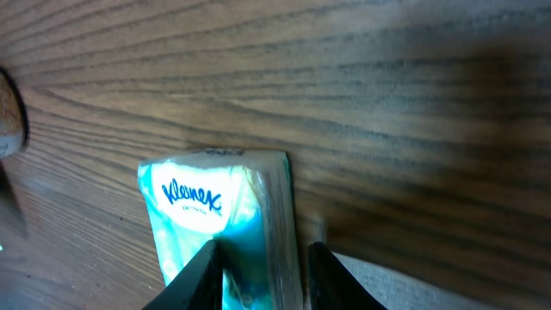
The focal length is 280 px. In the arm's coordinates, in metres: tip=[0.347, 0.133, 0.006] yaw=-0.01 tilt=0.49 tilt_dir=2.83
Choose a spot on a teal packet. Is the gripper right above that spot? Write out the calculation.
Teal packet: at (215, 189)
Going straight down, the gripper lands at: (272, 256)
Gap right in the picture ≈ -0.017 m
Gap up in the picture ≈ 0.024 m
Picture right, in the arm's axes = (cos(yaw), sin(yaw)) = (cos(-0.01), sin(-0.01)) = (1.000, -0.010)
Picture up, in the arm's axes = (-sin(yaw), cos(yaw)) = (0.010, 1.000)
Move = gap right · picture right + gap up · picture up = -0.017 · (1.000, -0.010) + 0.024 · (0.010, 1.000) = (-0.017, 0.024) m
New position = tip + move = (0.347, 0.133) + (-0.017, 0.024) = (0.330, 0.157) m
Distance to move = √((-0.017)² + 0.024²) = 0.029 m
Lined up (within 0.02 m)? 0.029 ≥ 0.02, so no
